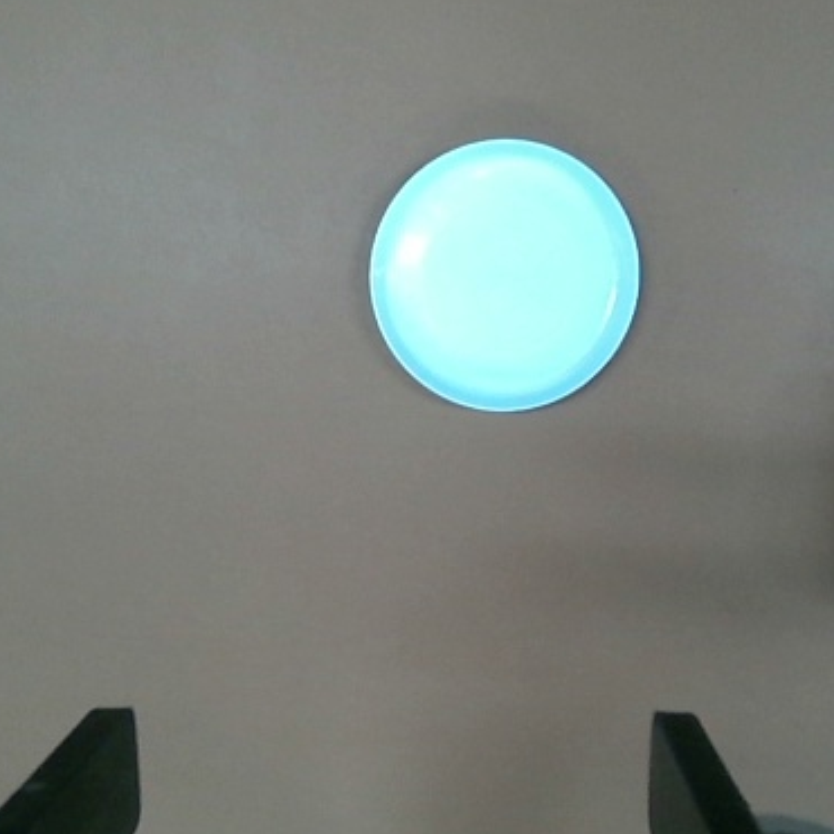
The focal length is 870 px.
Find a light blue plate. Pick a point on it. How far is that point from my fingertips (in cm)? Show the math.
Where the fingertips would meet: at (393, 761), depth ≈ 16.4 cm
Light blue plate: at (502, 259), depth ≈ 61.1 cm
Ahead = object depth − fingertip depth = 61.1 − 16.4 = 44.7 cm
Right of the fingertips ≈ 4.9 cm
Down from the fingertips ≈ -18.3 cm
Straight-line distance = √(ahead² + right² + down²) = √(44.7² + 4.9² + (-18.3)²) = 48.5 cm
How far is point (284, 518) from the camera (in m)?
0.649
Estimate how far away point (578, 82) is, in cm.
60.0
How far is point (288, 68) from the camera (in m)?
0.605
